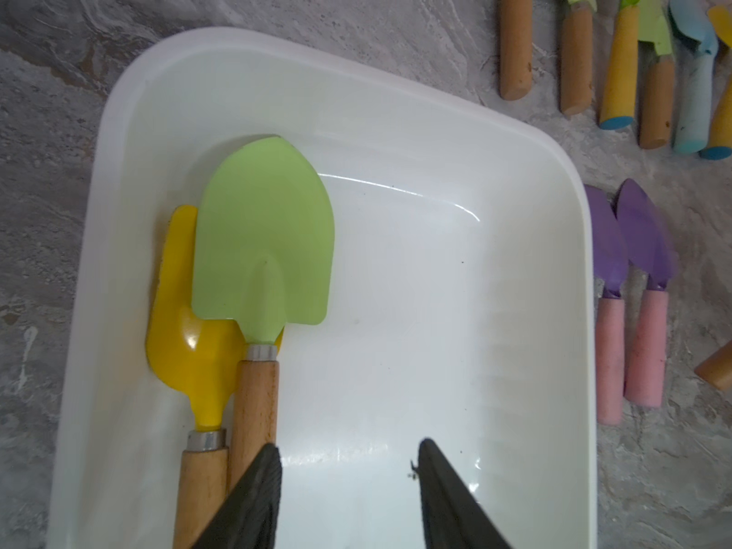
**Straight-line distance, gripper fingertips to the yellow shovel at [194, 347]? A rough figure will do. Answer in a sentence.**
The yellow shovel at [194, 347] sits 9 cm from the gripper's fingertips.

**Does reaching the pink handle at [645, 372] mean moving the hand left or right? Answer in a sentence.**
From the hand's current position, the pink handle at [645, 372] is to the right.

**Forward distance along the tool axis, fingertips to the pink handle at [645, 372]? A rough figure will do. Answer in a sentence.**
The pink handle at [645, 372] lies ahead of the gripper tips, along the gripper axis, by 15 cm.

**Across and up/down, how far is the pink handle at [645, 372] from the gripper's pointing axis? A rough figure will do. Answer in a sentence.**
Aligning the claw with the pink handle at [645, 372] in gripper coordinates takes 27 cm right and 11 cm down.

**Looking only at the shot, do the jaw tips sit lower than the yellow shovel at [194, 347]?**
Yes.

